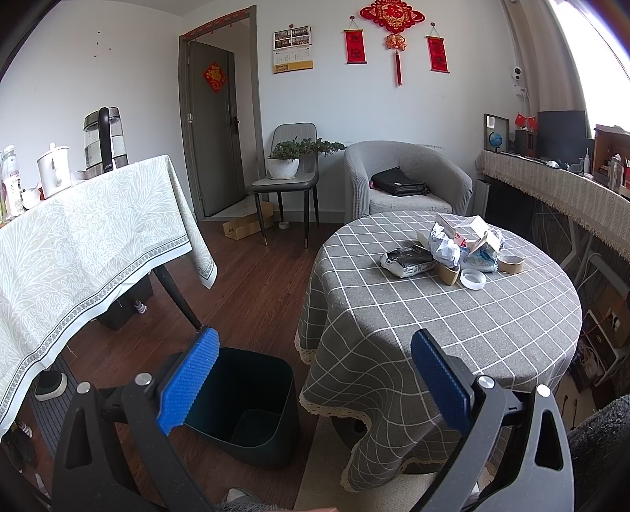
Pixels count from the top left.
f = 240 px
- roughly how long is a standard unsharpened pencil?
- it's about 19 centimetres, or seven and a half inches, long.
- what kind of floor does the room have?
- it has a dark reddish-brown floor that looks like wood.
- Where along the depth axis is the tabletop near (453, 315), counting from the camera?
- About 0.240 m
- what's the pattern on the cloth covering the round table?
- it's grey with a grid of thin white lines.
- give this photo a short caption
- two grippers in a living space
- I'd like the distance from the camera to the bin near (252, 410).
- About 0.622 m
